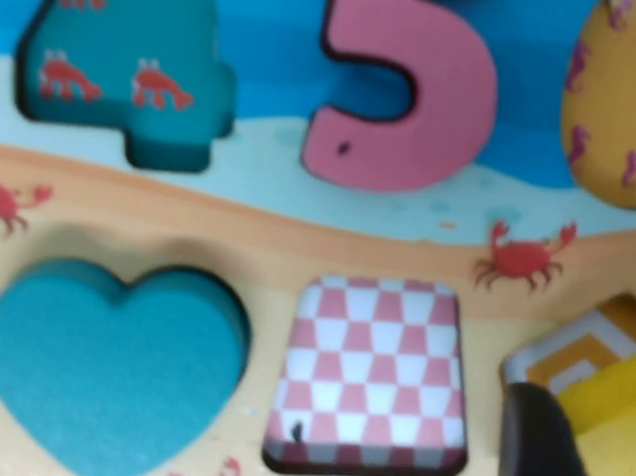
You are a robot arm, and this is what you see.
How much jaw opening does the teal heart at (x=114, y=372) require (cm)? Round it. 3 cm
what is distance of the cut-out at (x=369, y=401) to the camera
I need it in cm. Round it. 13 cm
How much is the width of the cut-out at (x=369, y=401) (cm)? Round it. 3 cm
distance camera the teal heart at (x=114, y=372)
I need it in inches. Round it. 4 in
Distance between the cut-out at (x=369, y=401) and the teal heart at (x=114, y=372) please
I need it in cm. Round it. 4 cm
